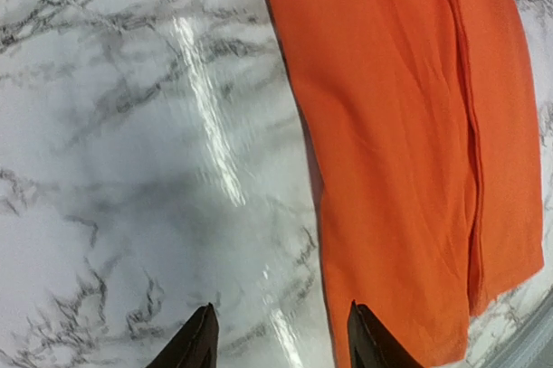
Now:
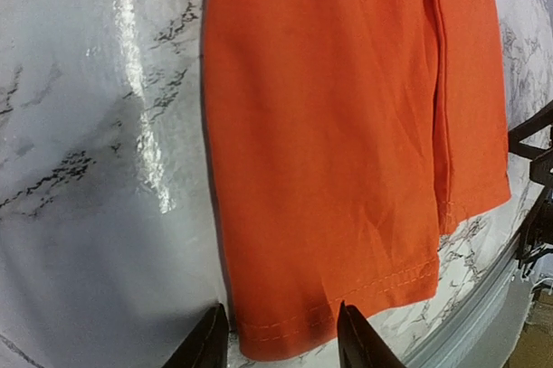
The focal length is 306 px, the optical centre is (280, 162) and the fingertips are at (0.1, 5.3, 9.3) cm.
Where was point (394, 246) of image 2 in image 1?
[435, 335]
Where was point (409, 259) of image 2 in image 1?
[446, 339]
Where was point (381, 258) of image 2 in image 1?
[427, 341]
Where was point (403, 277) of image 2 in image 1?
[442, 349]
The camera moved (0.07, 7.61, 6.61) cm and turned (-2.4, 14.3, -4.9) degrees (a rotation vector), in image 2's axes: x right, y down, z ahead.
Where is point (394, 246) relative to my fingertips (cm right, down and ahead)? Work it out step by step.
In image 1: (435, 335)
Lens distortion: too large to triangulate
Depth ≈ 12.3 cm
Right of the camera ≈ 5.0 cm
Down from the camera ≈ 3.6 cm
Offset = (right, down, depth) - fingertips = (5.0, 3.6, 12.3) - (0.1, 5.3, 9.3) = (4.9, -1.7, 3.0) cm
Would the fingertips close on that exact spot? no
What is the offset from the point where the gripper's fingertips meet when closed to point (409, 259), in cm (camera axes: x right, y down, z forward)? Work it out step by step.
In image 1: (446, 339)
Lens distortion: too large to triangulate
Depth ≈ 12.8 cm
Right of the camera ≈ 6.0 cm
Down from the camera ≈ 4.5 cm
Offset = (right, down, depth) - fingertips = (6.0, 4.5, 12.8) - (0.1, 5.3, 9.3) = (5.9, -0.8, 3.5) cm
Would the fingertips close on that exact spot? no
